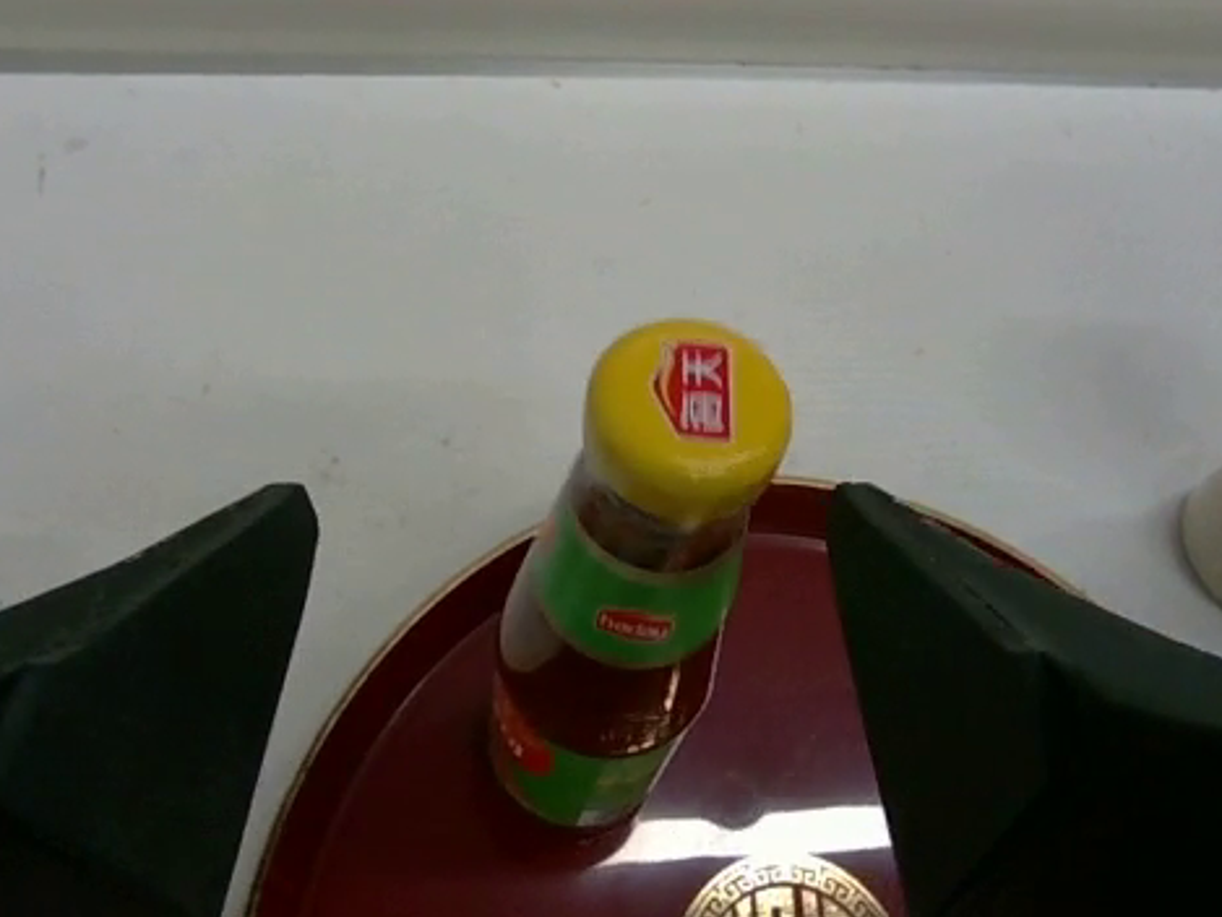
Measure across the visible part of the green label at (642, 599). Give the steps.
Physical size ≈ 4.0 cm
Edge pixels: (529, 570), (723, 620)
Apparent size = sqrt((723 - 529)^2 + (620 - 570)^2) = 200 px
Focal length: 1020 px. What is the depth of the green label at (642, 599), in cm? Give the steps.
Depth = focal length * physical size / apparent size = 1020 * 4.0 / 200 = 20.4 cm
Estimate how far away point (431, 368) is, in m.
0.389
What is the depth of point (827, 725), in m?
0.326
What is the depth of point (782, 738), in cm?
32.2
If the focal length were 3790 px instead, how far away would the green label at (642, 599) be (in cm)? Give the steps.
Depth = focal length * physical size / apparent size = 3790 * 4.0 / 200 = 75.8 cm
